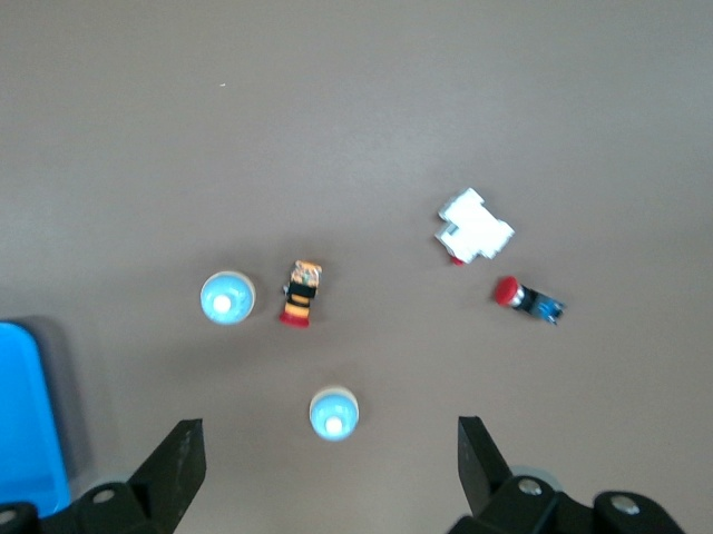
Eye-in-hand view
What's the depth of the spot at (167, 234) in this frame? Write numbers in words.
Fifty-one centimetres
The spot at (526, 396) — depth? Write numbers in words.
Fifty-seven centimetres
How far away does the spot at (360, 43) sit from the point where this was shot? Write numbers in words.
Forty-nine centimetres
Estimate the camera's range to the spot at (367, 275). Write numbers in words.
Fifty-three centimetres
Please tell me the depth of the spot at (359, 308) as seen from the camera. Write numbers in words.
Fifty-four centimetres
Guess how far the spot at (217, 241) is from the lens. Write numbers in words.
Fifty-two centimetres
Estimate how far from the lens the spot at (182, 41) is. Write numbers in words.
Forty-eight centimetres
